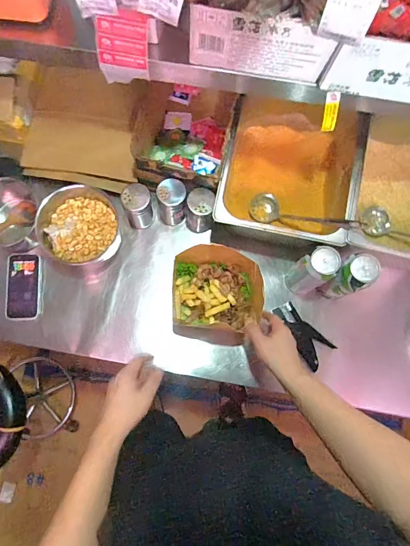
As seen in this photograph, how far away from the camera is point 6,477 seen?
139.6cm

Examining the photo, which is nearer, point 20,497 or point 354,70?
point 354,70

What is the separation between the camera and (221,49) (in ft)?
1.774

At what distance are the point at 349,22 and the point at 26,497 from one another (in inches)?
73.69

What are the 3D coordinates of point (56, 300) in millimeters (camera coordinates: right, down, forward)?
(-350, 65, 787)

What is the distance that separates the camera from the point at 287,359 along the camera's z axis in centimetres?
59.6

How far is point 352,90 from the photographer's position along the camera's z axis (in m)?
0.568

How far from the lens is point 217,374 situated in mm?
782

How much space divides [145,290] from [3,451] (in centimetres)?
61.1

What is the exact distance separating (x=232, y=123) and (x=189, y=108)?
0.677 feet

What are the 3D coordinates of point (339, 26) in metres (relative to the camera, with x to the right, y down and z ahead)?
(0.160, -0.296, 0.443)

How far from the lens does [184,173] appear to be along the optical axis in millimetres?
718

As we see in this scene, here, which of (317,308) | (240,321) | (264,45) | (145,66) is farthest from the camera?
(317,308)

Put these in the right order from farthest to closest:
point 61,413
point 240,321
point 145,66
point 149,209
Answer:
1. point 61,413
2. point 149,209
3. point 240,321
4. point 145,66

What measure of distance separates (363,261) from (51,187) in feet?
2.356

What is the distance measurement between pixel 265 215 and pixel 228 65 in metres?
0.343

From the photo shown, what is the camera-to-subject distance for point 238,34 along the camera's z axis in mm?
509

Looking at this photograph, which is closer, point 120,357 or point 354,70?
point 354,70

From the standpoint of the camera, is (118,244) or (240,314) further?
(118,244)

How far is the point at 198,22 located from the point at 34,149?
1.667 ft

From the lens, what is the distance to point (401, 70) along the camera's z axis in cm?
52.3

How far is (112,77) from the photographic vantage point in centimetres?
61.4

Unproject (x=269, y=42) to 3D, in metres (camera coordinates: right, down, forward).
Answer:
(0.089, -0.327, 0.515)
